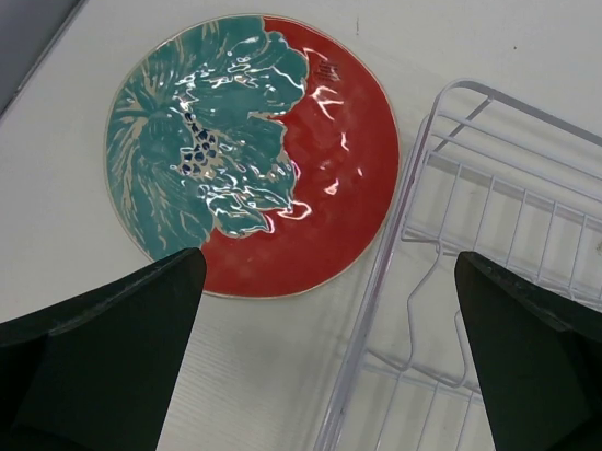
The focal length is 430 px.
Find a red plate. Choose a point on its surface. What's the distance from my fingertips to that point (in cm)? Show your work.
Where the fingertips would meet: pixel (329, 258), depth ≈ 14.9 cm
Red plate: pixel (254, 154), depth ≈ 32.7 cm
Ahead = object depth − fingertip depth = 32.7 − 14.9 = 17.8 cm
Right of the fingertips ≈ -6.4 cm
Down from the fingertips ≈ -5.8 cm
Straight-line distance = √(ahead² + right² + down²) = √(17.8² + (-6.4)² + (-5.8)²) = 19.8 cm
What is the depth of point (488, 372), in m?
0.118
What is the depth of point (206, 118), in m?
0.323
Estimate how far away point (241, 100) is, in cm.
32.9
